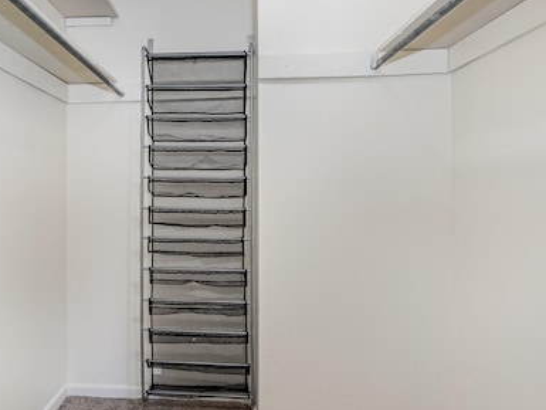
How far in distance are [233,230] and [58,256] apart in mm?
1056

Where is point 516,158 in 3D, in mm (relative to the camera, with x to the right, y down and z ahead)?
(889, -183, 1556)

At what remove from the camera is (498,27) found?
1591mm

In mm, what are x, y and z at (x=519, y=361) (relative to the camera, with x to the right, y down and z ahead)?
(886, 576, 1581)

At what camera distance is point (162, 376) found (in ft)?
7.10

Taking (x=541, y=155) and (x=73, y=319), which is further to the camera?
(x=73, y=319)

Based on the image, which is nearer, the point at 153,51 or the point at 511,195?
the point at 511,195

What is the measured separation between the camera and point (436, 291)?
6.47 feet

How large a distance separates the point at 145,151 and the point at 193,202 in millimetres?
436

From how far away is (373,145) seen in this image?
6.27 ft

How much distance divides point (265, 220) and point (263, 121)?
51 cm

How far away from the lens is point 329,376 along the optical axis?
1.94m

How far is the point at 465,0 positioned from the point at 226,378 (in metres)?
2.16

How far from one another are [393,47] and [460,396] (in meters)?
1.64

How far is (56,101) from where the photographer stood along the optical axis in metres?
1.88

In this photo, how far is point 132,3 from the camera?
2.06 meters

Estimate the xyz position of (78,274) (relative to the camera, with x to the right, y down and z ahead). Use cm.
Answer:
(-122, 44, 208)

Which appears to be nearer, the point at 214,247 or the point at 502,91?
the point at 502,91

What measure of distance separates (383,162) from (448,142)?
0.32 meters

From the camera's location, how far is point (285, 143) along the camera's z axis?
1.86 m

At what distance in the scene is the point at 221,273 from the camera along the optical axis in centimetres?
211
